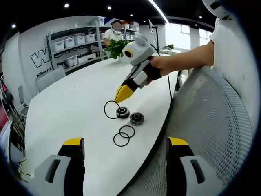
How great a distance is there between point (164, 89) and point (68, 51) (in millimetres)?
2782

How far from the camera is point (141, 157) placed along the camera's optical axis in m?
0.170

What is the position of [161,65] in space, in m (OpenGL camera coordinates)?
(0.092, 0.098, -0.216)

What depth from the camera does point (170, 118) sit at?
279mm

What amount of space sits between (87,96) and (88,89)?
0.090 m

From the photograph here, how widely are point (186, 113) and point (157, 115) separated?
3.74 inches

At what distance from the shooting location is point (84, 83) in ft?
1.854

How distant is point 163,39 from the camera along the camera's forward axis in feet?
13.083

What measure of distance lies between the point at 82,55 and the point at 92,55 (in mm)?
412

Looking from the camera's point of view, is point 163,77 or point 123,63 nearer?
point 163,77

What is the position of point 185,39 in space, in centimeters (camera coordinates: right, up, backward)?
(334.3, 358.5, -326.2)

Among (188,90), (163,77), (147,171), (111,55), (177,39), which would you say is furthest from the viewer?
(177,39)

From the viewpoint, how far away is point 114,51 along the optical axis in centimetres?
84.3

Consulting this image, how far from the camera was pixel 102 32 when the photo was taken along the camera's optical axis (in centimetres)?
239.6

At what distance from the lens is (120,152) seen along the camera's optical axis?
0.183m

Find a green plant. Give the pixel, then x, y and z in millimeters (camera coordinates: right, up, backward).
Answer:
[119, 46], at (-104, 563, -784)

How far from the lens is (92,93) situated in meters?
0.431

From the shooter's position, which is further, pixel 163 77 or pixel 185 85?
pixel 163 77
